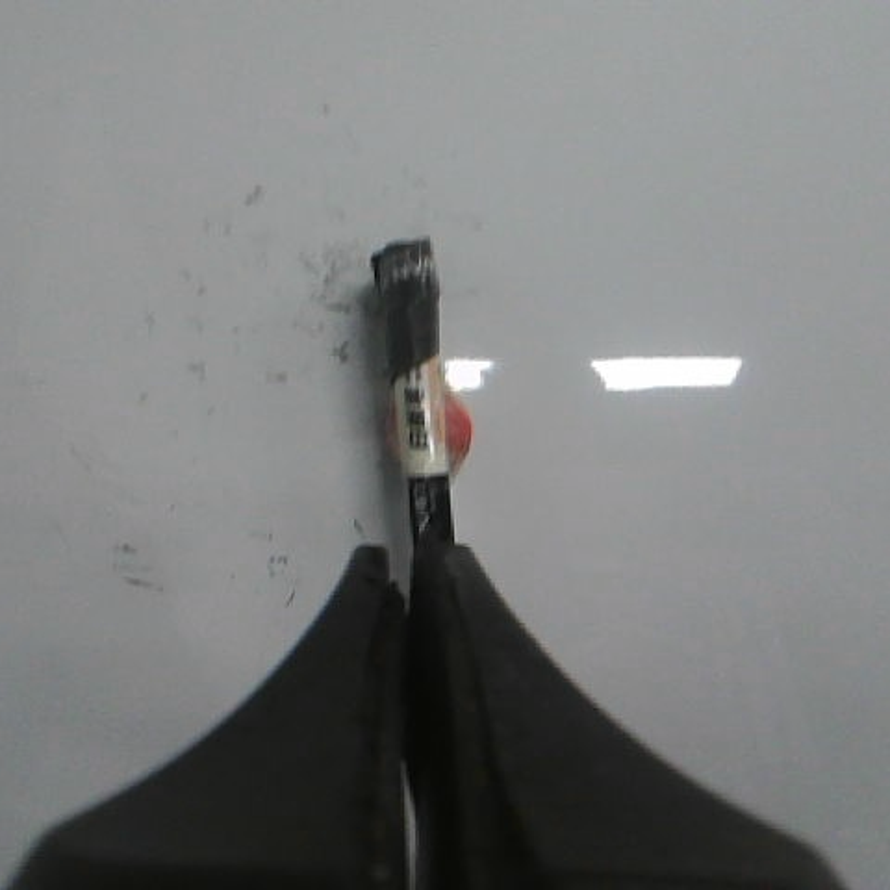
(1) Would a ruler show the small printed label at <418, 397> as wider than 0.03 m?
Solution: No.
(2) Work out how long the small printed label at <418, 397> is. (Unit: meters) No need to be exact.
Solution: 0.04 m.
